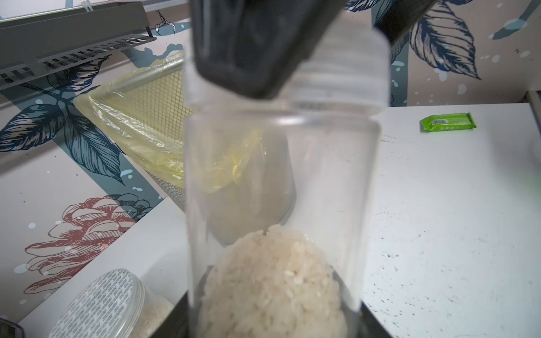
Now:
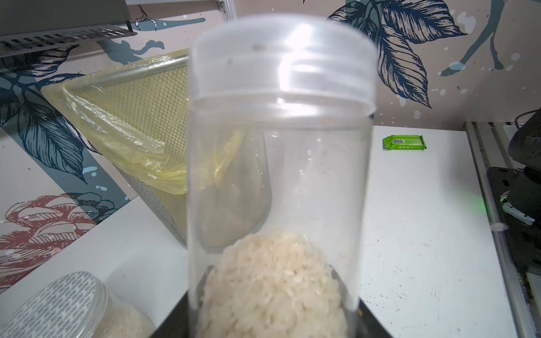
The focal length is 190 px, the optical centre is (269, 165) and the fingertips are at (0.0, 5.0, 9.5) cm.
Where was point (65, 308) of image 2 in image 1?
[108, 303]
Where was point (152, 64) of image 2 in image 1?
[167, 63]
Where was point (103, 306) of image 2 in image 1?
[141, 301]
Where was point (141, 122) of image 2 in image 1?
[162, 124]
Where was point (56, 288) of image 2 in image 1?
[100, 284]
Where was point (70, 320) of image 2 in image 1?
[112, 315]
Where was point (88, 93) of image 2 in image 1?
[110, 100]
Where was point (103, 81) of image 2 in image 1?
[122, 86]
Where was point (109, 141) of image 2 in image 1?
[134, 145]
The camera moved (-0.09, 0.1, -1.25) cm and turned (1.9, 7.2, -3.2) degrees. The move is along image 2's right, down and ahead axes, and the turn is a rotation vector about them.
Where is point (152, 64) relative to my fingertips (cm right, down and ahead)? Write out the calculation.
In image 1: (167, 63)
Lens distortion: small
With the camera's turn undone = (167, 63) rotated by (-1.9, -7.2, 3.2) degrees = (142, 57)
Disparity in x = 142 − 152 = -10 px
Pixels from centre = 142 − 269 = -127 px
Depth = (focal length × move right − pixels from centre × move ahead) ÷ disparity = (190 × (-0.09) − (-127) × (-1.25)) ÷ (-10) = (-17.1 − 158.75) ÷ (-10) = -175.85 ÷ (-10) = 17.6 cm
Right of the camera ≈ -10.8 cm
Down from the camera ≈ -8.7 cm
From the fingertips = (right, down, depth) − fingertips = (-10.8, -8.7, 17.6) − (0.0, 5.0, 9.5) = (-10.8, -13.7, 8.1) cm
Between the fingers? no
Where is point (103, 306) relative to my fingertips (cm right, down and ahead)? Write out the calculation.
In image 1: (141, 301)
Lens distortion: small
With the camera's turn undone = (141, 301) rotated by (-1.9, -7.2, 3.2) degrees = (90, 317)
Disparity in x = 90 − 103 = -13 px
Pixels from centre = 90 − 269 = -179 px
Depth = (focal length × move right − pixels from centre × move ahead) ÷ disparity = (190 × (-0.09) − (-179) × (-1.25)) ÷ (-13) = (-17.1 − 223.75) ÷ (-13) = -240.85 ÷ (-13) = 18.5 cm
Right of the camera ≈ -16.1 cm
Down from the camera ≈ 12.9 cm
From the fingertips = (right, down, depth) − fingertips = (-16.1, 12.9, 18.5) − (0.0, 5.0, 9.5) = (-16.1, 7.9, 9.0) cm
Between the fingers? no
